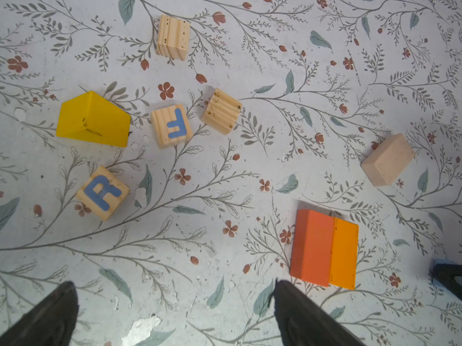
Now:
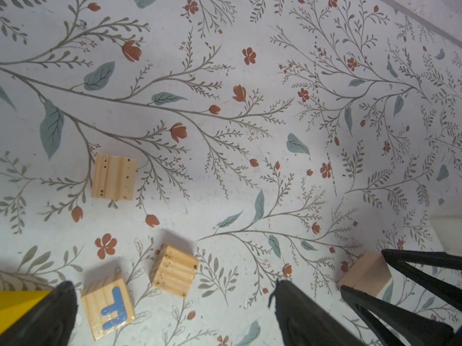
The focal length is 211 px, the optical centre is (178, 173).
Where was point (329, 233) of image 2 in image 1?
[357, 115]
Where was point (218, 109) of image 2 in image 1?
[249, 5]
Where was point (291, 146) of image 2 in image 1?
[314, 40]
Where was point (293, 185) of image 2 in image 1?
[318, 71]
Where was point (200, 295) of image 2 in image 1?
[243, 142]
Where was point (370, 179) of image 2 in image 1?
[392, 76]
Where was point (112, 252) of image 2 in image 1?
[171, 96]
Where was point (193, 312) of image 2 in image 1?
[237, 155]
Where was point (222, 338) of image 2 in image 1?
[263, 181]
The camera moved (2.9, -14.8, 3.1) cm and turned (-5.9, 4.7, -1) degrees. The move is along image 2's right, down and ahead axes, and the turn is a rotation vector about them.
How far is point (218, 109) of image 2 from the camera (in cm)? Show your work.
Same point in image 1: (249, 5)
Lens distortion: small, but non-square pixels can throw off triangulation
Depth by eye ≈ 19.8 cm
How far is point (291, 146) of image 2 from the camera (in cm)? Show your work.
Same point in image 1: (314, 40)
Lens distortion: small, but non-square pixels can throw off triangulation
Depth by eye ≈ 22.0 cm
